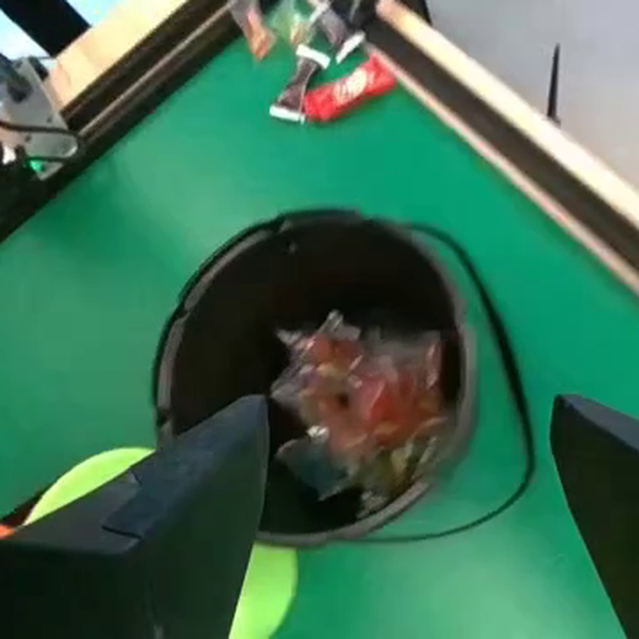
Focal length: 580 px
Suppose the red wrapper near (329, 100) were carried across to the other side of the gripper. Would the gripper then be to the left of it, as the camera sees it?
yes
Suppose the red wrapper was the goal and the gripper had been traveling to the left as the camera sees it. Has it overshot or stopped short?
stopped short
